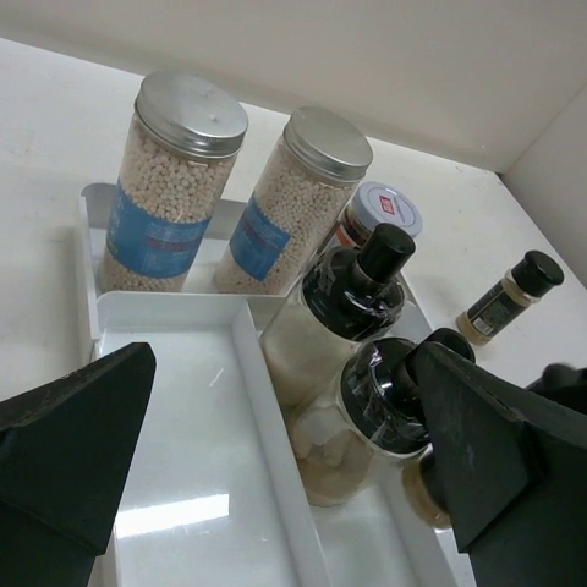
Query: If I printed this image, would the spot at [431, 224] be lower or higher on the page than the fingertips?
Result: higher
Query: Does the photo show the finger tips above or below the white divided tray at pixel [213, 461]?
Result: above
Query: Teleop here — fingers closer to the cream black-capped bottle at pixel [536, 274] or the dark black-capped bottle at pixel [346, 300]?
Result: the dark black-capped bottle
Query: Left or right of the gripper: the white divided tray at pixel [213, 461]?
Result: left
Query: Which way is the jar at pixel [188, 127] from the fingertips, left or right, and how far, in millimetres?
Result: 49 mm left
